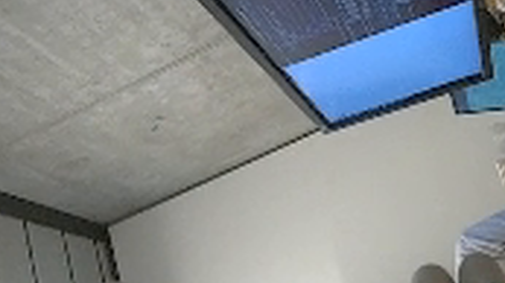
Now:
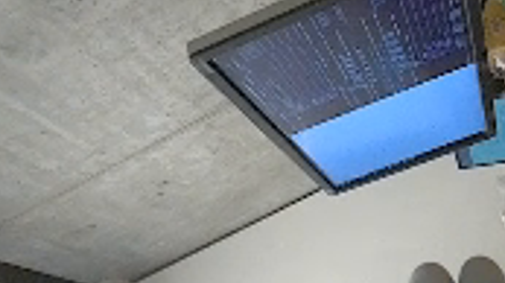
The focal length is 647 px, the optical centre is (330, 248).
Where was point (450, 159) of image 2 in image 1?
[446, 101]
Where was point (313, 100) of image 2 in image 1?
[308, 31]
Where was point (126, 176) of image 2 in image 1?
[121, 108]
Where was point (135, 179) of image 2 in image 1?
[130, 111]
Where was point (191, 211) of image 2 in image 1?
[185, 147]
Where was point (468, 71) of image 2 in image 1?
[466, 7]
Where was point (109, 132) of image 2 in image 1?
[103, 61]
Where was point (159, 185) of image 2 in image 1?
[153, 118]
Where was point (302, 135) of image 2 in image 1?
[296, 67]
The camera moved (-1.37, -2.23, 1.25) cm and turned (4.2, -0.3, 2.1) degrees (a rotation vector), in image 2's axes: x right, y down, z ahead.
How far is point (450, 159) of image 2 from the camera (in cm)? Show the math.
Match in image 1: (446, 101)
Lens distortion: small, but non-square pixels can throw off triangulation
Depth: about 236.6 cm
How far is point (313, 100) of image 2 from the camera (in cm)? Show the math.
Match in image 1: (308, 31)
Lens distortion: small, but non-square pixels can throw off triangulation
Depth: about 100.8 cm
